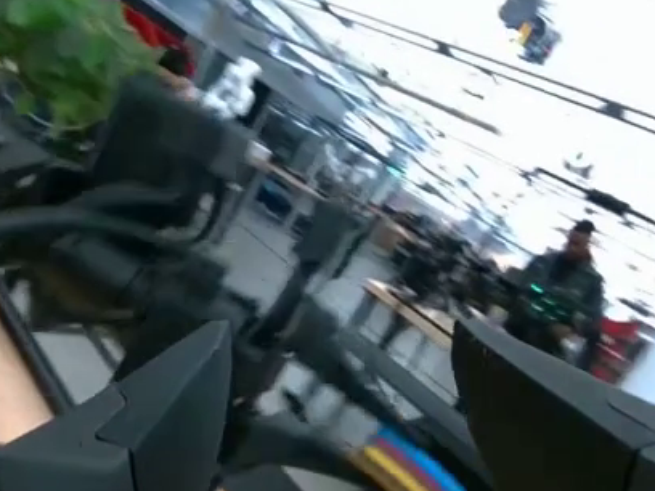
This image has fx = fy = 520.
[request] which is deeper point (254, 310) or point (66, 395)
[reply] point (66, 395)
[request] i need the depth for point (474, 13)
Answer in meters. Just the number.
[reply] 4.10
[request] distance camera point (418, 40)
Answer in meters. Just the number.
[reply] 4.36
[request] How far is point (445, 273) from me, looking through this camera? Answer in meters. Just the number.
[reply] 2.99
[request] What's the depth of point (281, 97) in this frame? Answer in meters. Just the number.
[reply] 5.11
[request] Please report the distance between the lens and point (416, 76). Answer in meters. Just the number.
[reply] 4.53
